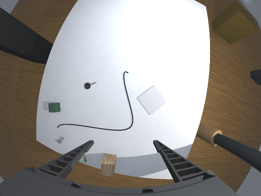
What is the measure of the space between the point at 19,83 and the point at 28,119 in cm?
66.8

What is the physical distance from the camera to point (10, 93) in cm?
120.8

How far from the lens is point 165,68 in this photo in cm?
42.2

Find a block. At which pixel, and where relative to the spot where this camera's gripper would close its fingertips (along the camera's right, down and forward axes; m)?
[108, 165], offset (-0.074, 0.196, 0.223)

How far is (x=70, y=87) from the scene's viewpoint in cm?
41.5

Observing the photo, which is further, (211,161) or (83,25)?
(211,161)

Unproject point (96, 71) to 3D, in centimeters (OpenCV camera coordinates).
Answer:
(-13.7, -10.6, 41.7)

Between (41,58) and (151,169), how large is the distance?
1.60 m

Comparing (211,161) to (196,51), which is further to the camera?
(211,161)

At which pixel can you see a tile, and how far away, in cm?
(152,100), 41.8 cm

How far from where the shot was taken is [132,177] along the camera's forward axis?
1.27 m

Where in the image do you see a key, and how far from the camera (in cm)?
[88, 85], 41.3 cm

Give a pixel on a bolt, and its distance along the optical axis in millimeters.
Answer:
(85, 159), 411 millimeters

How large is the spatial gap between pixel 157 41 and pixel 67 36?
1.408ft

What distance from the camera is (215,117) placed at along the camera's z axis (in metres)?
1.29

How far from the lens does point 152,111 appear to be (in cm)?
41.8

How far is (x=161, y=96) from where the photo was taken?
1.372 feet

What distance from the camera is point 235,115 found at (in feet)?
4.27

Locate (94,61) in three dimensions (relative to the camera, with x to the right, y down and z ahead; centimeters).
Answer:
(-14.7, -15.2, 41.6)

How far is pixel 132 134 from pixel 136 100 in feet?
0.45
